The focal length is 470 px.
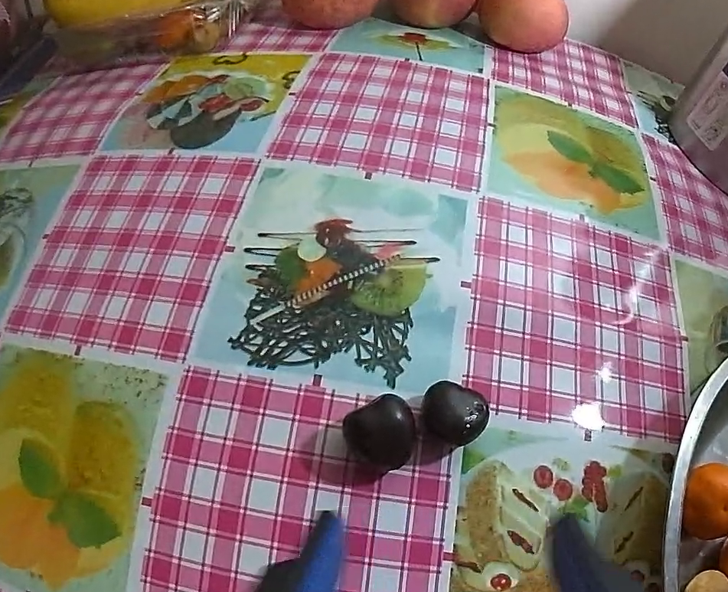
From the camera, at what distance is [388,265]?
0.732 feet

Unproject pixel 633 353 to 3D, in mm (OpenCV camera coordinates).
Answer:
(133, 24, 205)

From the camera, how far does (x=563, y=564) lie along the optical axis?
0.08 m

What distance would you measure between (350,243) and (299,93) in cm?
12.7

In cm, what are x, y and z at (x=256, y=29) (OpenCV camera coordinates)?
(-9.6, -22.5, 34.1)

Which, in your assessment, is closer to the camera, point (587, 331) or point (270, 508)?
point (270, 508)

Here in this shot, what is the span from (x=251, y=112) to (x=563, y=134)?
7.81 inches

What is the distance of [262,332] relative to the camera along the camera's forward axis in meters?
0.20

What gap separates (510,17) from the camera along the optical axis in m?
0.31

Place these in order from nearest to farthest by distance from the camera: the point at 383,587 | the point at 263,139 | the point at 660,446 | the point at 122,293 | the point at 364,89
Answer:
1. the point at 383,587
2. the point at 660,446
3. the point at 122,293
4. the point at 263,139
5. the point at 364,89

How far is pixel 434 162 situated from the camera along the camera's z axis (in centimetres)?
25.8

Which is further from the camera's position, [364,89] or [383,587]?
[364,89]

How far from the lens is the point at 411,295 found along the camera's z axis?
0.21 meters

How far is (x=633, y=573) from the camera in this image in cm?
15.2

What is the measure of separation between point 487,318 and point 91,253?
20.9 cm

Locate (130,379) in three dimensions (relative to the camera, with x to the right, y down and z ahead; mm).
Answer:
(-106, 32, 192)

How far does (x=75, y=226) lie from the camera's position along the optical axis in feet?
0.77

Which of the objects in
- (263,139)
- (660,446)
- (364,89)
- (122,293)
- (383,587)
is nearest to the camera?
(383,587)

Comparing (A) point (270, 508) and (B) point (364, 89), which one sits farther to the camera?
(B) point (364, 89)

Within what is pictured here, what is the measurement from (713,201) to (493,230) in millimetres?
190

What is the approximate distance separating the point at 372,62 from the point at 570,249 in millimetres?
192

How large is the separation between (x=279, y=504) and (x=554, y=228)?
19.5 cm

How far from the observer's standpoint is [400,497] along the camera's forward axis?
171 millimetres
